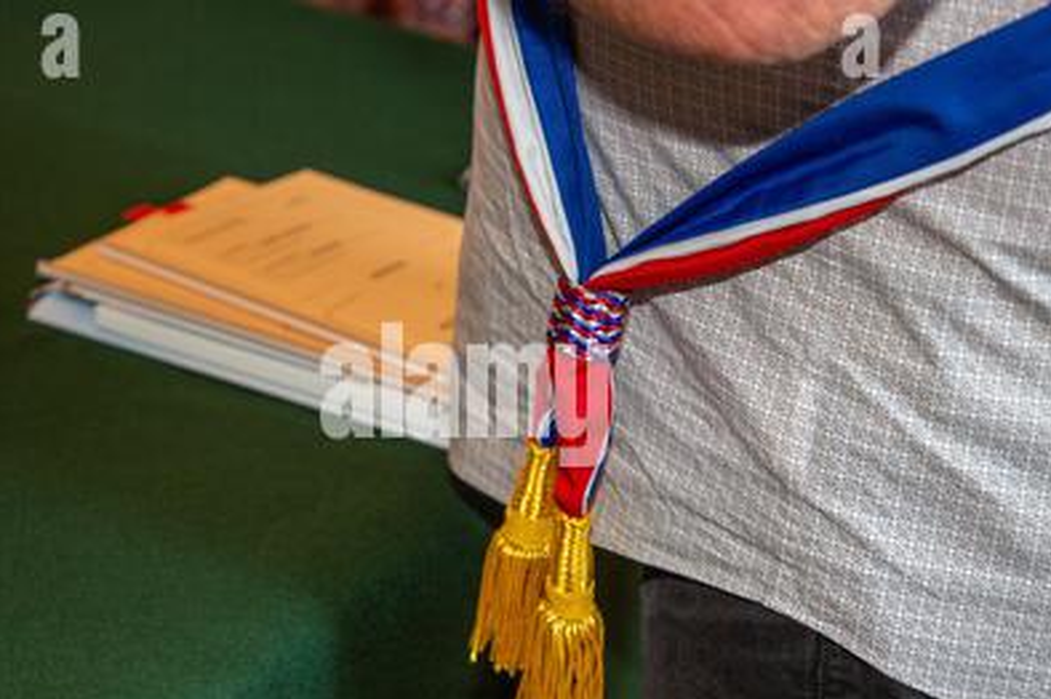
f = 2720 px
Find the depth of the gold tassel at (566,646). 55.1 inches from the camera.
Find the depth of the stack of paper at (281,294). 65.1 inches from the camera.
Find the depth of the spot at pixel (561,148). 51.7 inches from the camera.
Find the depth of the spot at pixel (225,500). 60.3 inches from the camera.
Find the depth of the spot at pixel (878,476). 50.5 inches from the camera.
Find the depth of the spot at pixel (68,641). 55.3 inches from the camera.
